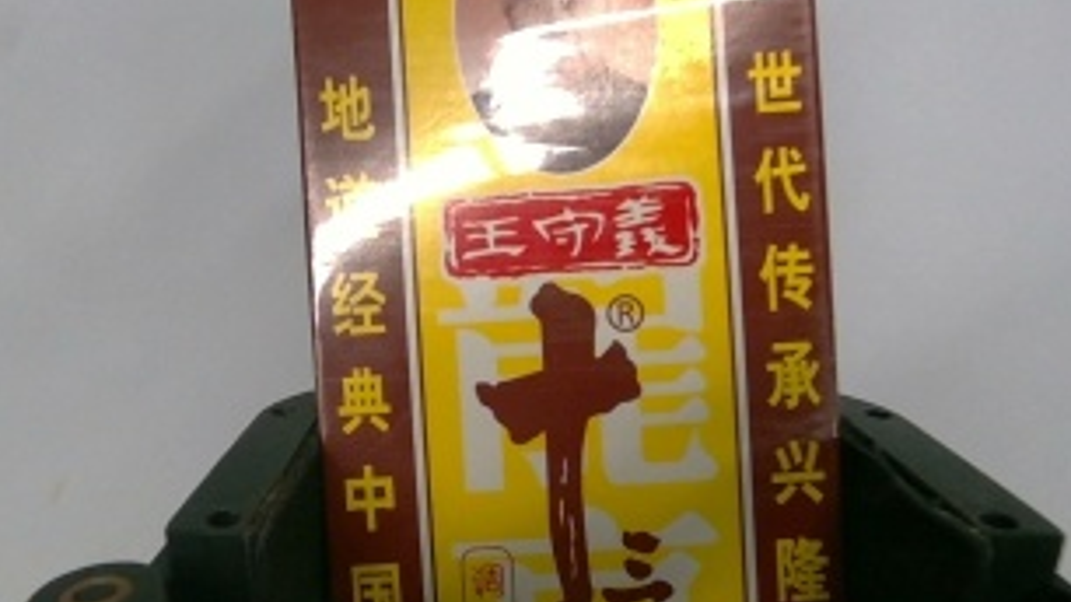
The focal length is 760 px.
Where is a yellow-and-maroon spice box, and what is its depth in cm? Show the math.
Pixel: (558, 127)
Edge pixels: (319, 413), (836, 381)
Size in the image = √((836 - 319)² + (413 - 381)²) = 518 px
Real size ≈ 5.3 cm
Depth = focal length × real size / size in the image = 760 × 5.3 / 518 = 7.8 cm
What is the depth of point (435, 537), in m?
0.08
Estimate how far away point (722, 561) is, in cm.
7.7
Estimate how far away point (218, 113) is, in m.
0.15
